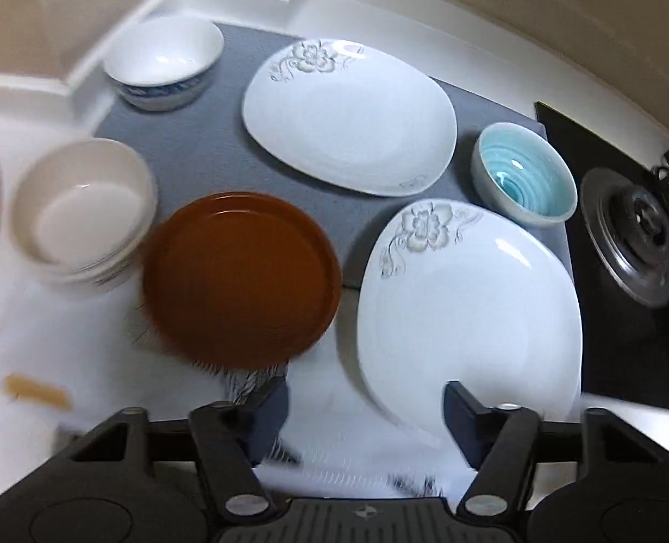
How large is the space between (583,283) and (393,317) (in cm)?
22.7

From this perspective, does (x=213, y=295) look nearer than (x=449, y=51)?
Yes

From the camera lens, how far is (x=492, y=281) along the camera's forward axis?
0.32 m

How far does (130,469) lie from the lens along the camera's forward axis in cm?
6.5

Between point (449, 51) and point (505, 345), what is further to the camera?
point (449, 51)

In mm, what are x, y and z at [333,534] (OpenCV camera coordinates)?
(-1, 40, 53)

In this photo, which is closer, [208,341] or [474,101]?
[208,341]

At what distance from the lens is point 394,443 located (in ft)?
0.82

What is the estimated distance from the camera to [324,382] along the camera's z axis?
0.841 feet

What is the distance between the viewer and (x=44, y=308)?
0.23 meters

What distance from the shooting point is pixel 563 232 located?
0.37 meters

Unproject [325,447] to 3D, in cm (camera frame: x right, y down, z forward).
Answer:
(-0.7, 11.0, 23.9)

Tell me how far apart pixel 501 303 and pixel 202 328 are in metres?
0.23

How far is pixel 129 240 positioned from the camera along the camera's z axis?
25.1 centimetres

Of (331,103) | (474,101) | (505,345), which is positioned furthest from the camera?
(474,101)

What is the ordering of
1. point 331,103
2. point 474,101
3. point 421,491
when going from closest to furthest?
point 421,491 → point 331,103 → point 474,101

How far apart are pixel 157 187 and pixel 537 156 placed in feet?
1.20

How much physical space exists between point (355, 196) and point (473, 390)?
181mm

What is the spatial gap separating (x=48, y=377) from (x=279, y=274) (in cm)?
17.8

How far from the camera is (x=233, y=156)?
32.6 cm

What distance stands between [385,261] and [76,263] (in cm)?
22.1

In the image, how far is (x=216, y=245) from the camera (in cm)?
27.8

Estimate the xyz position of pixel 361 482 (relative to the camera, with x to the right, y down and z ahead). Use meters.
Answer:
(0.015, 0.134, 0.235)
